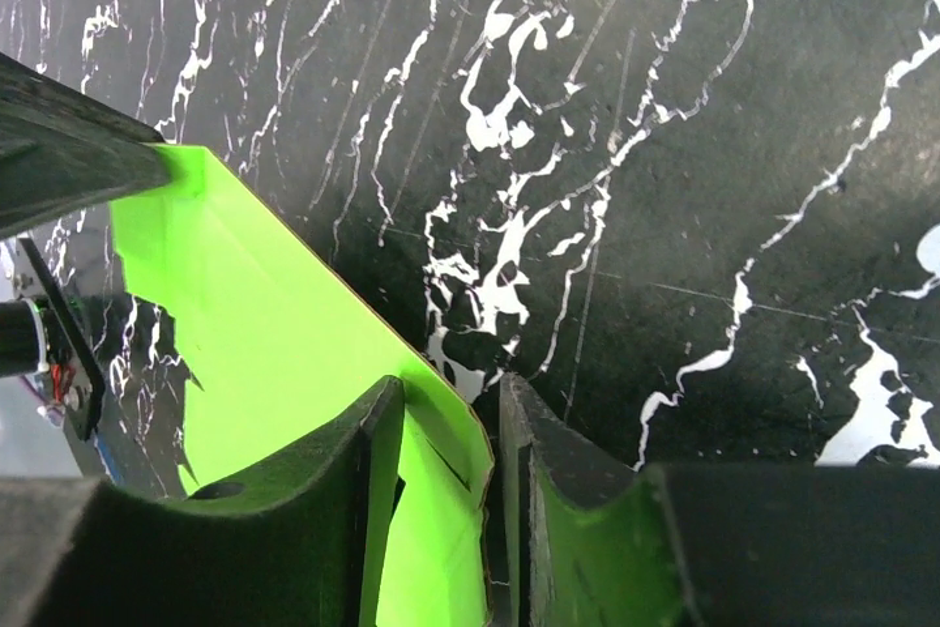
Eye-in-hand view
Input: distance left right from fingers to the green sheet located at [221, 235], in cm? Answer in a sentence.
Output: Relative to the jaws, the side-to-side position of the green sheet located at [221, 235] is 8.3 centimeters left.
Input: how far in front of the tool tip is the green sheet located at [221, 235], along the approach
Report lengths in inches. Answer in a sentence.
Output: Looking down the gripper's axis, the fingertips are behind the green sheet located at [221, 235] by 2.8 inches.
